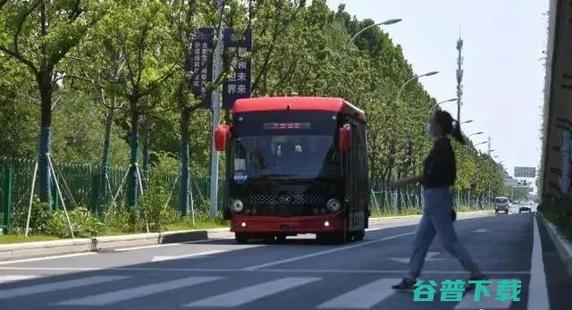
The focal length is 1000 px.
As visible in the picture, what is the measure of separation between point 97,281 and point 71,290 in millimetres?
1191

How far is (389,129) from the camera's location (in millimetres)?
60656

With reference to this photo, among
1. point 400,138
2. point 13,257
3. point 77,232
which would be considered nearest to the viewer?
point 13,257

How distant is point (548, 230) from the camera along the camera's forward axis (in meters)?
31.1

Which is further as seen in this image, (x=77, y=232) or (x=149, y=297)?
(x=77, y=232)

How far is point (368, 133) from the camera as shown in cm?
5756

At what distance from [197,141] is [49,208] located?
41.2 m

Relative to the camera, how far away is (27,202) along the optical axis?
21875 millimetres

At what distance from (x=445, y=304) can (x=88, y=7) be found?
1304 cm

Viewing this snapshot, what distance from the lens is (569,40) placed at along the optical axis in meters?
28.9

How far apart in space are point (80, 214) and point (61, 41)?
3.77 meters

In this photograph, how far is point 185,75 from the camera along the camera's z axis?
29.1m

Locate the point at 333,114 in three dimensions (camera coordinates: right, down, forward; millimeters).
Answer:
(1046, -880, 21969)

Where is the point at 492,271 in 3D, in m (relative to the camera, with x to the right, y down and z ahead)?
(3.05, 1.71, 14.82)

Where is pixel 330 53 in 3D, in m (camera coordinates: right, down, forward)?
(2.14, -4.93, 48.62)

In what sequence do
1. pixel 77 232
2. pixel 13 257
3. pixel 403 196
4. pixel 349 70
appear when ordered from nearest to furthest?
pixel 13 257
pixel 77 232
pixel 349 70
pixel 403 196

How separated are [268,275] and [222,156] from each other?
44.5 m

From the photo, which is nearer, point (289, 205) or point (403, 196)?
point (289, 205)

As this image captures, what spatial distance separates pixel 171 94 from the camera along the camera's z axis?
1164 inches

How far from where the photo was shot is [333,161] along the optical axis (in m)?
21.8

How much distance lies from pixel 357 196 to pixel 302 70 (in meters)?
15.7

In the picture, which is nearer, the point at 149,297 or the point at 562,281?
the point at 149,297

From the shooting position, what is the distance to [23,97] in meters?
41.1
